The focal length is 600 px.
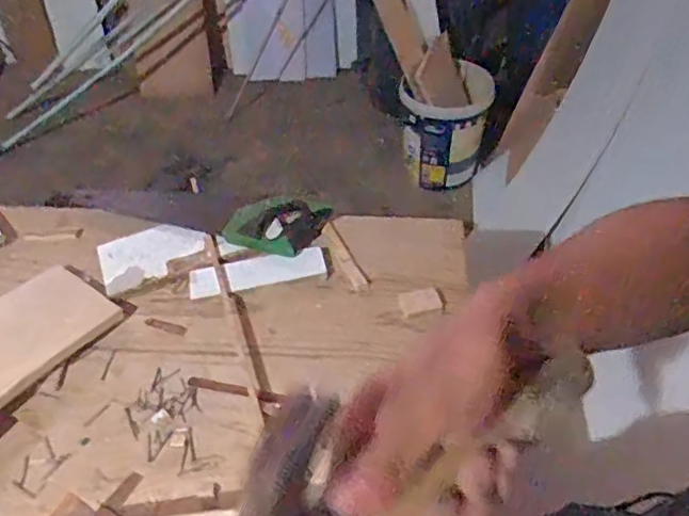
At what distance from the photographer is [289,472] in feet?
0.811

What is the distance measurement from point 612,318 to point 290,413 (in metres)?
0.296

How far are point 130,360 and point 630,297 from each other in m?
0.665

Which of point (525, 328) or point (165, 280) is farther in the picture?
point (165, 280)

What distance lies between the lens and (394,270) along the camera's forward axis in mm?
950

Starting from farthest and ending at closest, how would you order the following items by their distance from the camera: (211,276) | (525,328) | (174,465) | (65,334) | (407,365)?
(211,276)
(65,334)
(174,465)
(525,328)
(407,365)

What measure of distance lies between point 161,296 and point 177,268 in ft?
0.172

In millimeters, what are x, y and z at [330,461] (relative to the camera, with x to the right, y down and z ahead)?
(-6, 86, 253)

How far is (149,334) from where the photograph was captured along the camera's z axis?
87.3 cm

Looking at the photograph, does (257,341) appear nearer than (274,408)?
No

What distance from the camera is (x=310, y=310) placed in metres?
0.888

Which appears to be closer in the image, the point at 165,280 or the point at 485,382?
the point at 485,382

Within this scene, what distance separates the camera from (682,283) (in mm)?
411

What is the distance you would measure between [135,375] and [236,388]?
146 mm

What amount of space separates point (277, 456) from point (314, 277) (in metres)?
0.688

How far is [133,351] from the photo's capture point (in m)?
0.856

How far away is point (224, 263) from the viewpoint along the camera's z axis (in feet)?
3.077

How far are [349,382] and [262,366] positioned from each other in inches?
4.95

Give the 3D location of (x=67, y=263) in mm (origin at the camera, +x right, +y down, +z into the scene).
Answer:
(-455, 10, 981)

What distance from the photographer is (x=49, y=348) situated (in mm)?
812

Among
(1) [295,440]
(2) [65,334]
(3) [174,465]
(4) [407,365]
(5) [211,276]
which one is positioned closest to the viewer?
(1) [295,440]

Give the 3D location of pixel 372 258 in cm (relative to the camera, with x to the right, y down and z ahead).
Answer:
(4.5, 0.1, 96.0)

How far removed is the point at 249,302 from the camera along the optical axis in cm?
91.0
